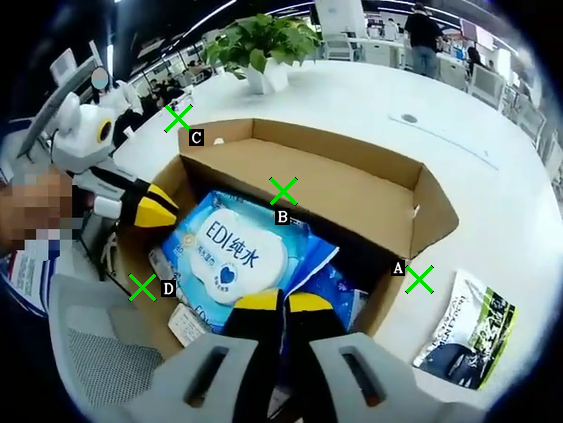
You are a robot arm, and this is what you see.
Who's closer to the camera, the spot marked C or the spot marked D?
The spot marked D.

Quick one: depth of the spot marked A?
14.8 cm.

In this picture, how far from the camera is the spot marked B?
15.0 cm.

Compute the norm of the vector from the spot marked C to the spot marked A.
98.4 cm.

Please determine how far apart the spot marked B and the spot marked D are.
18.0 cm.

